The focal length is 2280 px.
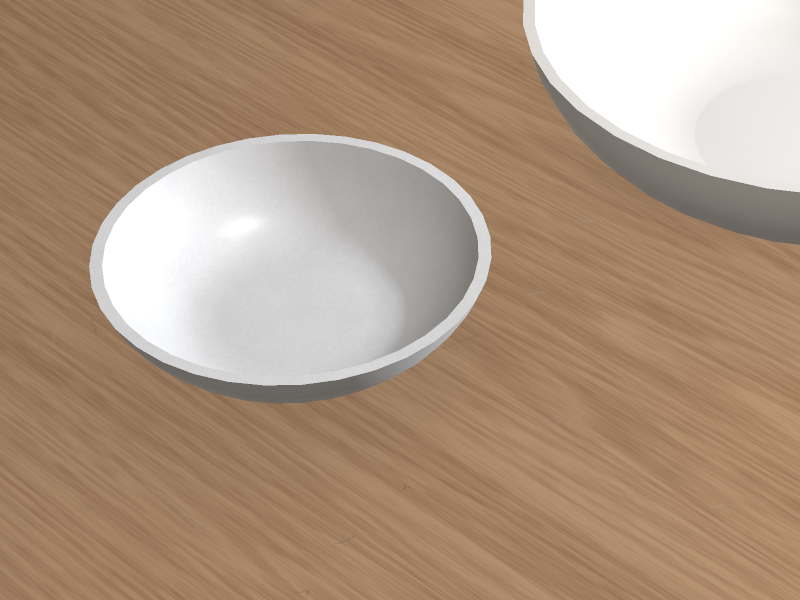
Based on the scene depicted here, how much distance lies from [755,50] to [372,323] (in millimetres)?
153

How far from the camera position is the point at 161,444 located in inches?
20.47

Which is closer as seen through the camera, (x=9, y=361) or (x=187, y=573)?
(x=187, y=573)

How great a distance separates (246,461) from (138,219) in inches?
2.89

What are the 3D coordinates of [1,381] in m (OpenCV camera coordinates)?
(-0.094, 0.019, 0.538)

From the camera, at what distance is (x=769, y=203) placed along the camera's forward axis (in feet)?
1.72

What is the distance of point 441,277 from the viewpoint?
0.55 m

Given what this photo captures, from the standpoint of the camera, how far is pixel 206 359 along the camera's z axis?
0.54 meters

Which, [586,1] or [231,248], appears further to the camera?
[586,1]

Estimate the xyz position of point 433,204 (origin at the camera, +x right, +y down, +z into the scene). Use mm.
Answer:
(8, -23, 557)

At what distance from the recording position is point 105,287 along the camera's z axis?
1.728 feet

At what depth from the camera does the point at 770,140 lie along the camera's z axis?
598 mm

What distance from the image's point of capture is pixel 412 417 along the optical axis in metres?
0.53

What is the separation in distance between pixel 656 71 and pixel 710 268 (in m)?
0.08

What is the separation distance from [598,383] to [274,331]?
78mm

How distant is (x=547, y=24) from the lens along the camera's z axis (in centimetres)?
58.9

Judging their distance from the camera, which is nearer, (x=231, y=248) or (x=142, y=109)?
(x=231, y=248)
